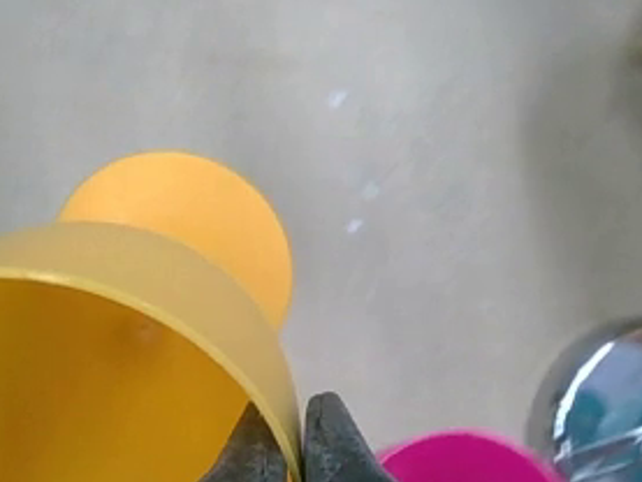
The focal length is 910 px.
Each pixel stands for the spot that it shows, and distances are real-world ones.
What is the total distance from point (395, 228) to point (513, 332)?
0.084 metres

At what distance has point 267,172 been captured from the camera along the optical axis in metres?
0.487

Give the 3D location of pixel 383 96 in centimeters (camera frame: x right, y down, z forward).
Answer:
(3.4, -7.9, 51.0)

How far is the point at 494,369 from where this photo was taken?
47.9 cm

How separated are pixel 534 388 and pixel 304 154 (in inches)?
6.86

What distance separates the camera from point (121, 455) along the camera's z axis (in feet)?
0.605

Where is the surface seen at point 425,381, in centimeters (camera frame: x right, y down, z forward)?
(5.4, 7.3, 47.0)

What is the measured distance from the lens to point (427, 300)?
483 mm

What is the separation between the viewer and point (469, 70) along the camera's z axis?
52.3cm

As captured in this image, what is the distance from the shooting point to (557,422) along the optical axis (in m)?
0.460

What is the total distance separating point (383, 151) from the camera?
501 mm

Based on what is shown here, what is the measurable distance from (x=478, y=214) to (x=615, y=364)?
0.108 meters

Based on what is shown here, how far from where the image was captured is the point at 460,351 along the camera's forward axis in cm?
47.8

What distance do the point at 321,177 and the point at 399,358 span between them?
105mm

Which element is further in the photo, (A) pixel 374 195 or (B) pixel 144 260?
(A) pixel 374 195

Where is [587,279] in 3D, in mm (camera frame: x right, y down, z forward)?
(146, 22, 502)

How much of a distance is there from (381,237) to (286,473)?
14.91 inches

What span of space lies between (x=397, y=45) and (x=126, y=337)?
36.5cm

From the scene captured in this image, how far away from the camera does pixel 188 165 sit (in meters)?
0.263
